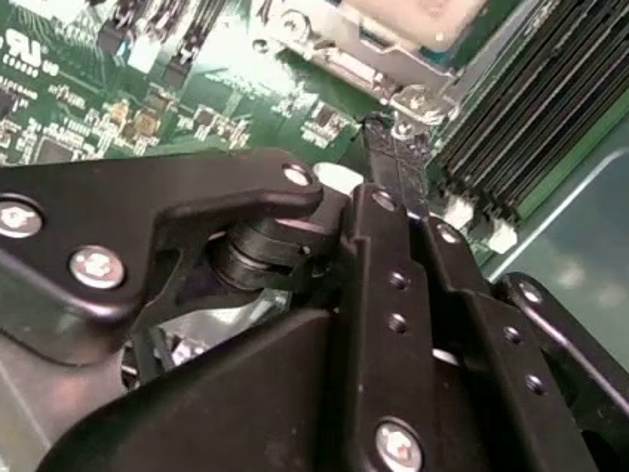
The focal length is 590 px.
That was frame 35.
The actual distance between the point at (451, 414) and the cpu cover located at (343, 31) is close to 5 inches.
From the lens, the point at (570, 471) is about 3 inches away.
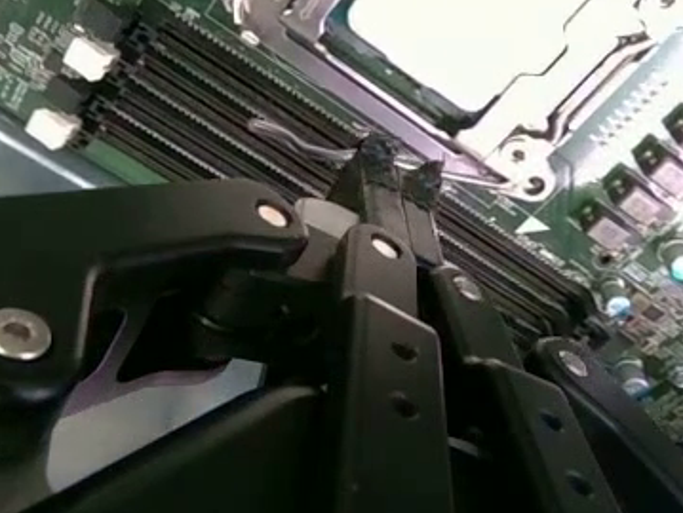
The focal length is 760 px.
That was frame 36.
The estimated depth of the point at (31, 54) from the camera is 7 inches.
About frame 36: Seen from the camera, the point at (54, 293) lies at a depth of 3 inches.
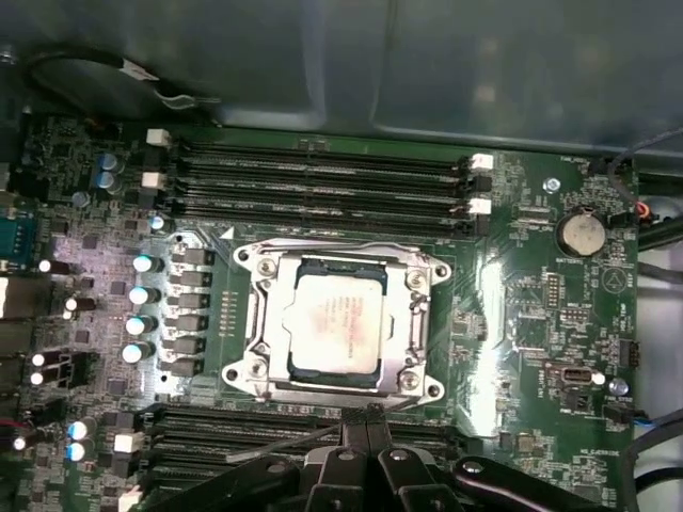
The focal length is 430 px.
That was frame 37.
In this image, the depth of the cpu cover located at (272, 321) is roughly 8 inches.
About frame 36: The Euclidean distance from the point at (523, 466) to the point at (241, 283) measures 2 inches.
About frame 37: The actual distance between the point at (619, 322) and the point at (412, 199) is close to 5 inches.
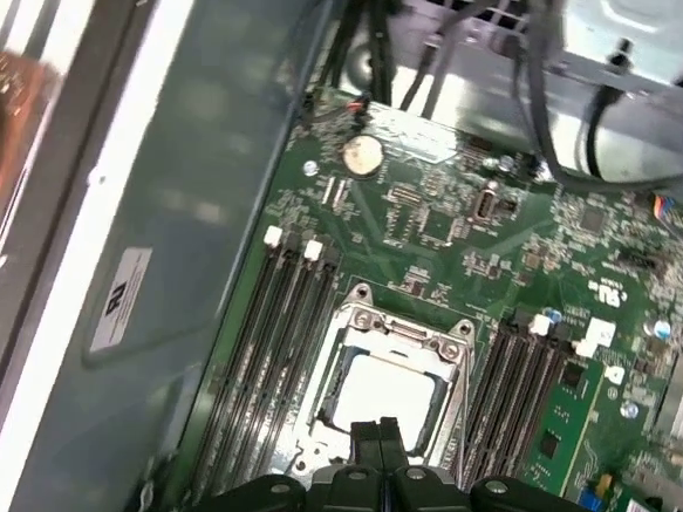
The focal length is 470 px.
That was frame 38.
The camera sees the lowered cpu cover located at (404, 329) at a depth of 9 inches.
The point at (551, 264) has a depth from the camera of 9 inches.
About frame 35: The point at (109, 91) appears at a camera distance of 8 inches.
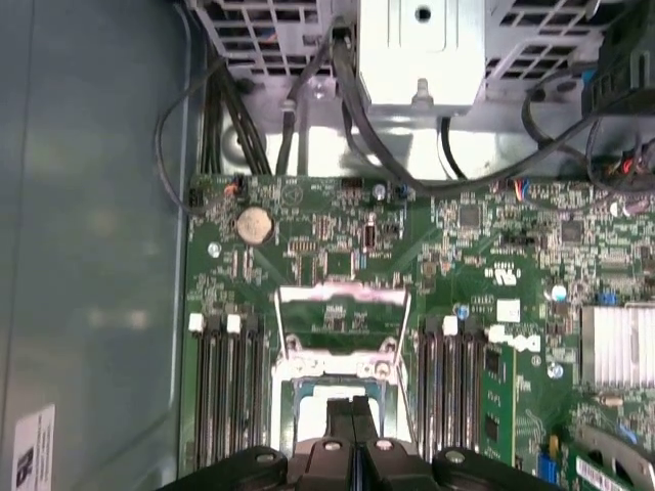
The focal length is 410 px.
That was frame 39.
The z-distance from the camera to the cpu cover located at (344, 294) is 9 inches.
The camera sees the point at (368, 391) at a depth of 9 inches.
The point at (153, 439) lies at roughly 8 inches from the camera.
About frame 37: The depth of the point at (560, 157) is 8 inches.
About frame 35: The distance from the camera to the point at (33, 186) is 3 inches.
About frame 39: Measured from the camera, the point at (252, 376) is 9 inches away.
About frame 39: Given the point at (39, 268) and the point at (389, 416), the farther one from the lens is the point at (389, 416).
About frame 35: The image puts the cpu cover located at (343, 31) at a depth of 7 inches.
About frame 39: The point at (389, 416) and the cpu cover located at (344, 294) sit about 3 inches from each other.
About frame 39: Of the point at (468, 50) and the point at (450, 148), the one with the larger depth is the point at (450, 148).
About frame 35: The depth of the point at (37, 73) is 8 inches.
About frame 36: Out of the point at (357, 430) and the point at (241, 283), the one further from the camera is the point at (241, 283).
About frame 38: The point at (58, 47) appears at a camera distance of 11 inches.
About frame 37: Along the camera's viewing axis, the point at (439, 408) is 8 inches out.
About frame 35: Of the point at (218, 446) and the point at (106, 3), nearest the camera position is the point at (218, 446).
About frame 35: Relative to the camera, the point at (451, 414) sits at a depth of 3 inches.
